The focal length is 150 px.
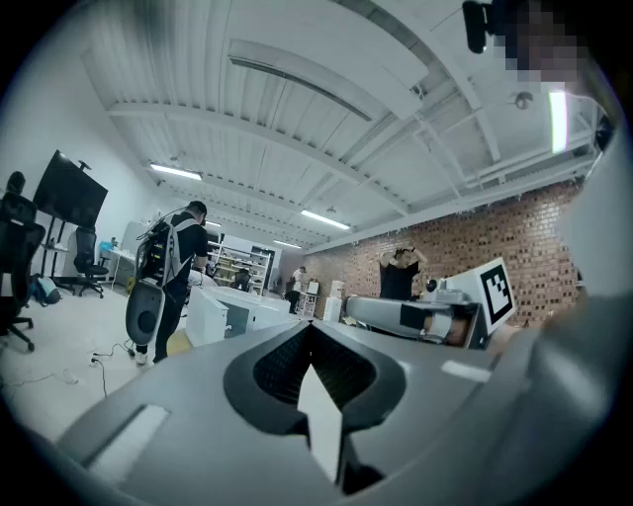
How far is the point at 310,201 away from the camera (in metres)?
3.478

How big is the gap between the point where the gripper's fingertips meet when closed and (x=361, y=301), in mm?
58

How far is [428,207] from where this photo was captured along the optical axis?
8.050ft

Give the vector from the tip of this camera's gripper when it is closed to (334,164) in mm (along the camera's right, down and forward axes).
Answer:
(296, -1396, 1976)

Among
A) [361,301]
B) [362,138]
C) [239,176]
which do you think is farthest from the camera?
[239,176]

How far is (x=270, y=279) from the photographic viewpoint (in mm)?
5875

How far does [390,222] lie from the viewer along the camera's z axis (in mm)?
3237

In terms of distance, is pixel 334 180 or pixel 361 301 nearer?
pixel 361 301

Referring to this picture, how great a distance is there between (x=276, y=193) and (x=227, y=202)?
1.926 metres

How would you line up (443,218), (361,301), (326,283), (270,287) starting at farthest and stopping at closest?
(270,287), (326,283), (443,218), (361,301)

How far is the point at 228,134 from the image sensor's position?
178.9cm

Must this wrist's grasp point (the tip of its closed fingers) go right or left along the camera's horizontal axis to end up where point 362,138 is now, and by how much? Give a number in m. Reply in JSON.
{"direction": "right", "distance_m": 0.637}

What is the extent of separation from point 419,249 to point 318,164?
231.4cm

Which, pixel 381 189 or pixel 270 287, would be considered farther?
pixel 270 287

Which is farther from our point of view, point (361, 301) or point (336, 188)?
point (336, 188)

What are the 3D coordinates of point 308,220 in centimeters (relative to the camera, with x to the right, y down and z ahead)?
(-21.5, -97.5, 459.8)

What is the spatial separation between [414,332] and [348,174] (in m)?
2.480

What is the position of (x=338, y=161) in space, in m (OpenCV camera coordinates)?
(0.374, -1.426, 2.126)

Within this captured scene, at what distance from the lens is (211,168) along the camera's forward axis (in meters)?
2.609

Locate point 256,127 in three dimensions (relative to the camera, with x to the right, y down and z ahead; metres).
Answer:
(-0.791, -1.690, 1.608)

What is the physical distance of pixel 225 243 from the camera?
18.032ft

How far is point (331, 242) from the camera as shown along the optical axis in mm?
5282

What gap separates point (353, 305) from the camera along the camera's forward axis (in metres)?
0.153

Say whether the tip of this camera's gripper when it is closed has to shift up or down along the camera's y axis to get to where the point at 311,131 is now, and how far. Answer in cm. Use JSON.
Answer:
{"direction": "up", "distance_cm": 170.3}

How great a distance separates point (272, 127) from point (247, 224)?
14.365 ft

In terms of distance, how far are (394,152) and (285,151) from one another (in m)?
1.657

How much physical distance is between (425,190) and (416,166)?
2.145ft
